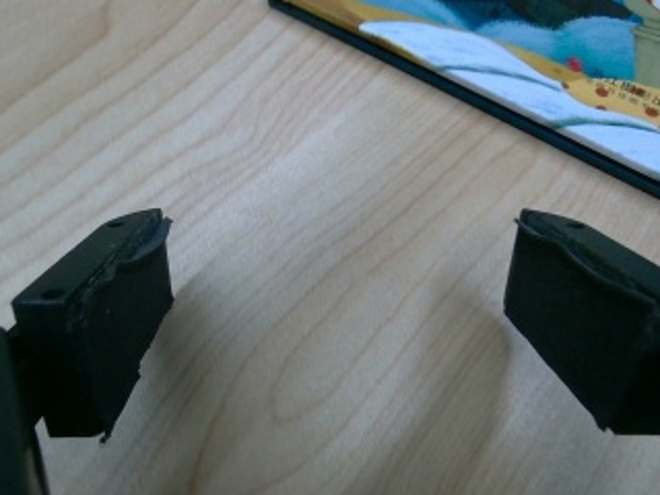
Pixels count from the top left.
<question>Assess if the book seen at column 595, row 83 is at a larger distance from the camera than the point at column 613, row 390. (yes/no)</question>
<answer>Yes.</answer>
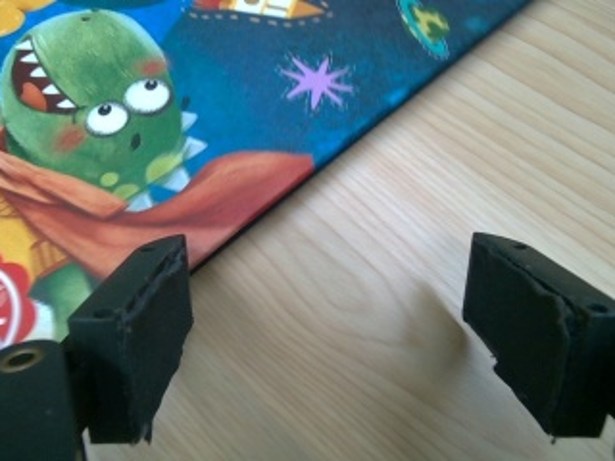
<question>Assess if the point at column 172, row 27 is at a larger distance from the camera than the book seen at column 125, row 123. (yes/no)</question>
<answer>Yes.</answer>
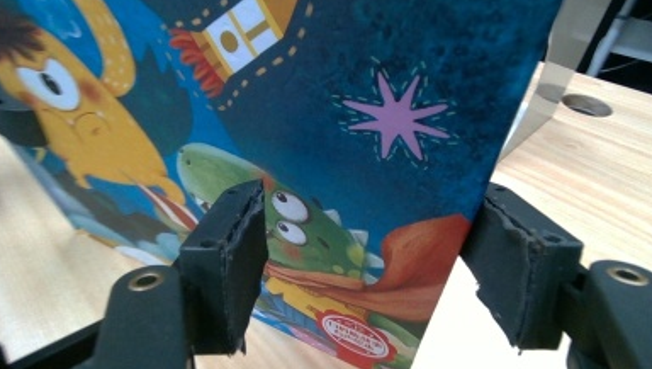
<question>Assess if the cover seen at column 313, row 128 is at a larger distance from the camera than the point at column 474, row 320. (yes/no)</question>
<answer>No.</answer>
